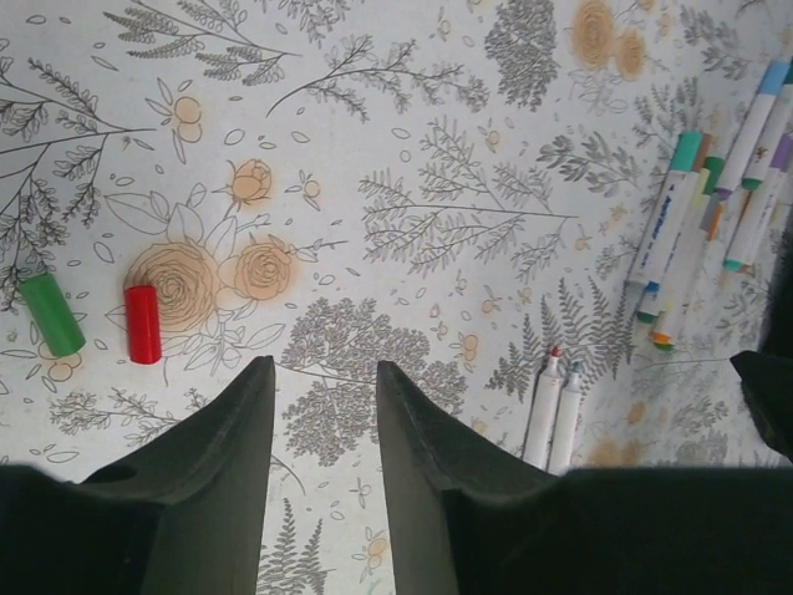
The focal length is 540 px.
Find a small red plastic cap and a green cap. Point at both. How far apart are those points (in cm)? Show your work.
Small red plastic cap: pixel (141, 295), depth ≈ 21.0 cm
Green cap: pixel (41, 293), depth ≈ 19.2 cm
Offset across the image ≈ 3.0 cm
Depth offset = 21.0 - 19.2 = 1.8 cm
Straight-line distance = sqrt(offset across the image^2 + depth offset^2) = sqrt(3.0^2 + 1.8^2) = 3.5 cm
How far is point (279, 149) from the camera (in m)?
0.234
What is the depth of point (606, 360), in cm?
39.7
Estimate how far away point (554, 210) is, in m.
0.333
